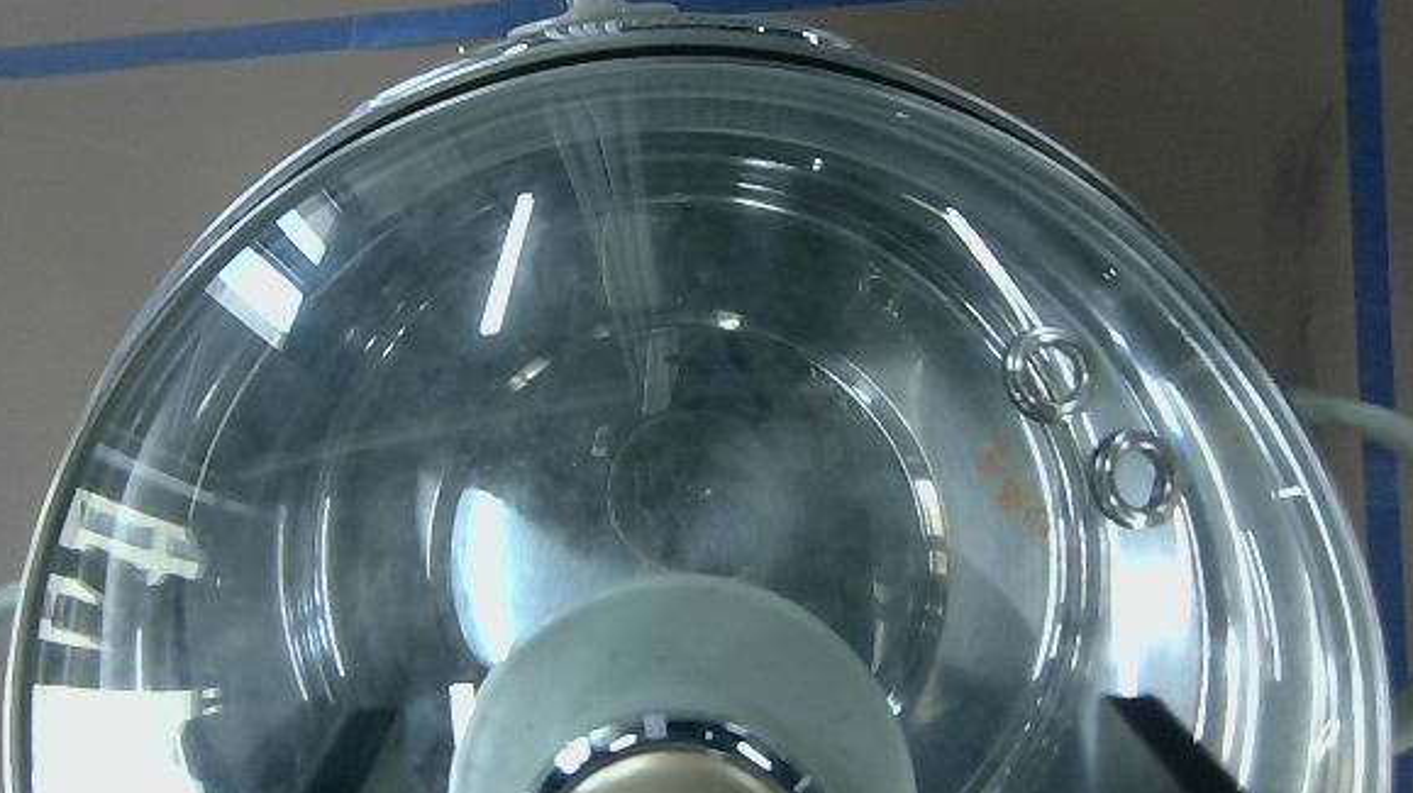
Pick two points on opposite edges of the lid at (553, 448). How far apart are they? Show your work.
Physical size ≈ 21.4 cm
Edges: (73, 451), (1307, 445)
Apparent size = √((1307 - 73)² + (451 - 445)²) = 1234 px
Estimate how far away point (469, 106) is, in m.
0.197
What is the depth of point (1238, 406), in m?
0.190
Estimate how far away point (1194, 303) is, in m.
0.188
